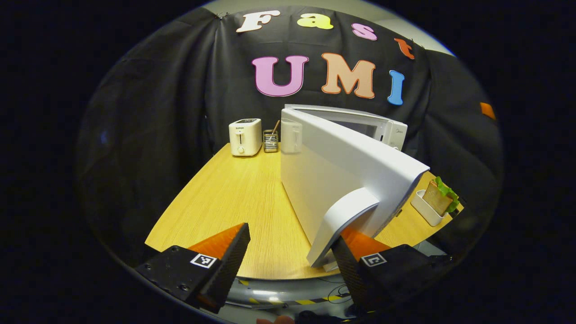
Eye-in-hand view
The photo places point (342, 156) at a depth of 5 inches.
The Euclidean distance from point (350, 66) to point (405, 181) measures 34 inches.
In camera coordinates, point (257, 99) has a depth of 28 inches.
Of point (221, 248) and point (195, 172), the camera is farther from point (195, 172).
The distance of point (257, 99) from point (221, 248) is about 31 inches.
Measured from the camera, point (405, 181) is 3 inches away.
